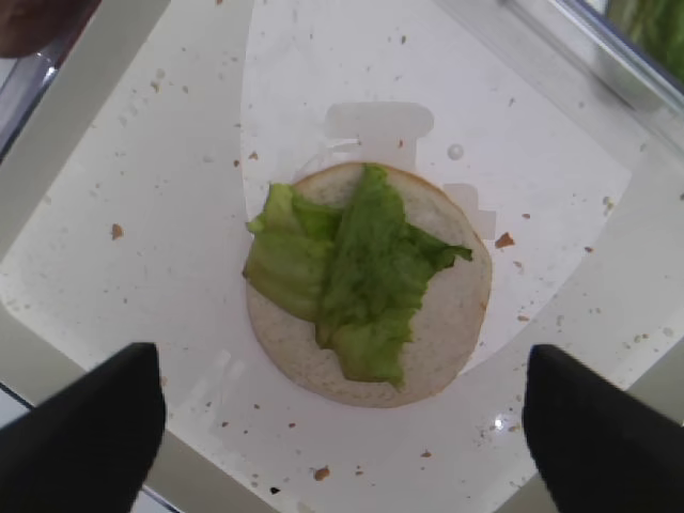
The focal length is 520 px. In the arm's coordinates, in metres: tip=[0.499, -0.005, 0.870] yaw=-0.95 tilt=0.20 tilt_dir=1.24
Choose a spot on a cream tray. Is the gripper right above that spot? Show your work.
Cream tray: pixel (139, 192)
Going straight down, the gripper lands at: (365, 291)
Offset right in the image ~ -0.093 m
Offset up in the image ~ 0.031 m
Image right, in the arm's axes = (cos(yaw), sin(yaw)) = (cos(-0.95), sin(-0.95)) = (0.582, -0.813)
Image up, in the arm's axes = (-sin(yaw), cos(yaw)) = (0.813, 0.582)
Move = offset right * image right + offset up * image up = -0.093 * (0.582, -0.813) + 0.031 * (0.813, 0.582) = (-0.029, 0.094) m
New position = tip + move = (0.499, -0.005) + (-0.029, 0.094) = (0.470, 0.089) m
Distance to move = sqrt((-0.029)**2 + 0.094**2) = 0.098 m
Lined up (within 0.02 m)? 0.098 >= 0.02, so no
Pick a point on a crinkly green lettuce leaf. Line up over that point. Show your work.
Crinkly green lettuce leaf: pixel (347, 273)
Going straight down, the gripper lands at: (365, 291)
Offset right in the image ~ -0.007 m
Offset up in the image ~ 0.006 m
Image right, in the arm's axes = (cos(yaw), sin(yaw)) = (cos(-0.95), sin(-0.95)) = (0.582, -0.813)
Image up, in the arm's axes = (-sin(yaw), cos(yaw)) = (0.813, 0.582)
Move = offset right * image right + offset up * image up = -0.007 * (0.582, -0.813) + 0.006 * (0.813, 0.582) = (0.001, 0.009) m
New position = tip + move = (0.499, -0.005) + (0.001, 0.009) = (0.500, 0.004) m
Distance to move = sqrt(0.001**2 + 0.009**2) = 0.009 m
Lined up before moving (within 0.02 m)? 0.009 < 0.02, so yes
